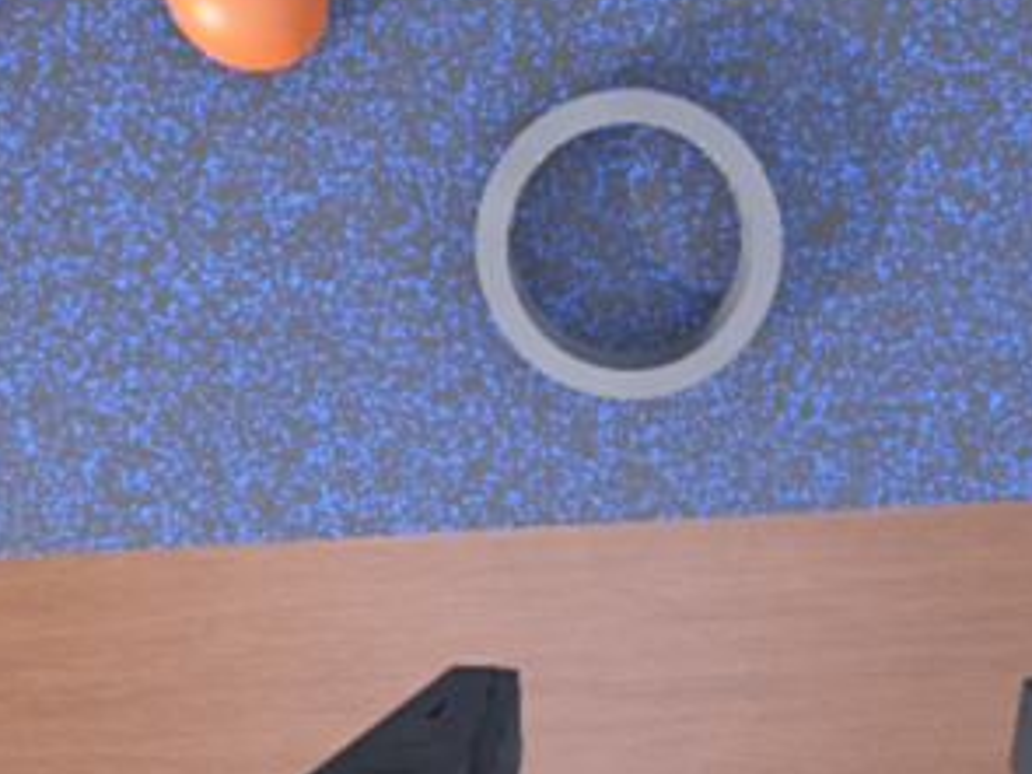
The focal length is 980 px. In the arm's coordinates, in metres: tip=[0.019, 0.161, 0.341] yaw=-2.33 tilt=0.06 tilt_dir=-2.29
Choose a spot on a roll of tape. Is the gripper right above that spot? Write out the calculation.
Roll of tape: pixel (690, 348)
Where the gripper would land: (643, 250)
Offset right in the picture ~ 0.015 m
Offset up in the picture ~ -0.029 m
Picture right, in the arm's axes = (cos(yaw), sin(yaw)) = (cos(-2.33), sin(-2.33)) = (-0.688, -0.725)
Picture up, in the arm's axes = (-sin(yaw), cos(yaw)) = (0.725, -0.688)
Move = offset right * picture right + offset up * picture up = 0.015 * (-0.688, -0.725) + (-0.029) * (0.725, -0.688) = (-0.031, 0.009) m
Goal = tip + move = (0.019, 0.161) + (-0.031, 0.009) = (-0.012, 0.170) m
Distance to move = sqrt((-0.031)**2 + 0.009**2) = 0.032 m
Lined up (within 0.02 m)? 0.032 >= 0.02, so no
